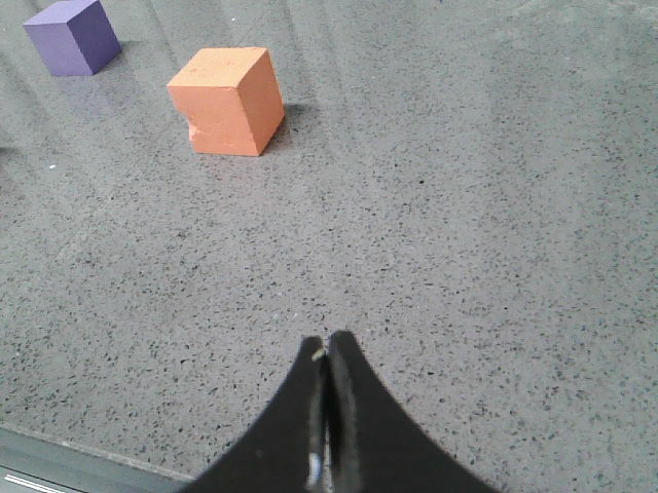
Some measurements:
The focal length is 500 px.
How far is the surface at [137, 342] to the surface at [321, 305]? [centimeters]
10.7 cm
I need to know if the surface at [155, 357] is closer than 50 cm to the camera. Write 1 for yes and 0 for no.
1
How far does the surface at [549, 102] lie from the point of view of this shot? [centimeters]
38.8 cm
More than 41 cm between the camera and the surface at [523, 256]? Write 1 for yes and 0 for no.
0
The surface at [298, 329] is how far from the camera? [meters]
0.278 m
